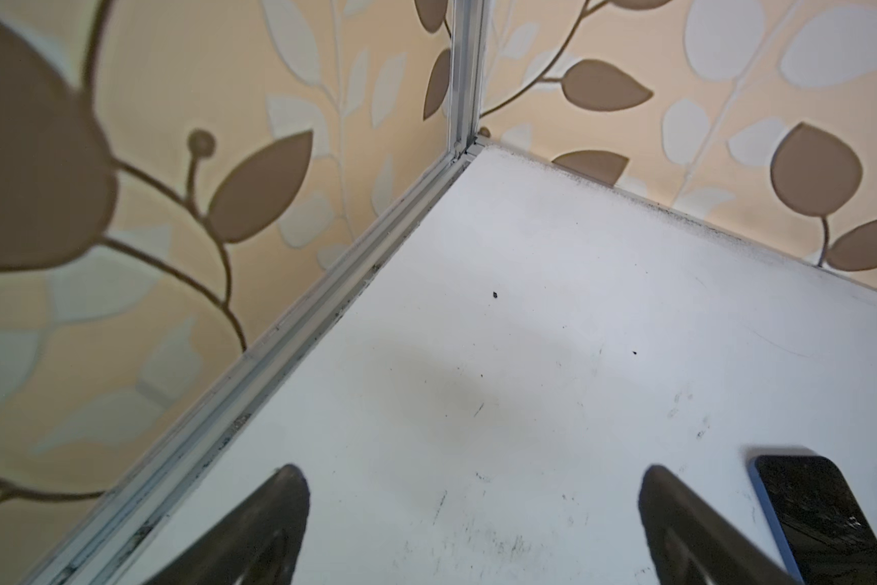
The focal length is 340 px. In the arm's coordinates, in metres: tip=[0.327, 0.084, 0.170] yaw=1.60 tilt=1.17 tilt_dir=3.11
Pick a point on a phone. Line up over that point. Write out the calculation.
Phone: at (826, 540)
Where the gripper would land: (438, 551)
Offset right in the picture ≈ 0.274 m
Offset up in the picture ≈ 0.004 m
Picture right, in the arm's axes = (cos(yaw), sin(yaw)) = (cos(1.60), sin(1.60)) = (-0.029, 1.000)
Picture up, in the arm's axes = (-sin(yaw), cos(yaw)) = (-1.000, -0.029)
Move = offset right * picture right + offset up * picture up = 0.274 * (-0.029, 1.000) + 0.004 * (-1.000, -0.029) = (-0.012, 0.274) m
Goal = tip + move = (0.327, 0.084) + (-0.012, 0.274) = (0.315, 0.358) m
Length of the move = sqrt((-0.012)^2 + 0.274^2) = 0.274 m
Lined up before the move (within 0.02 m)? 0.274 >= 0.02, so no
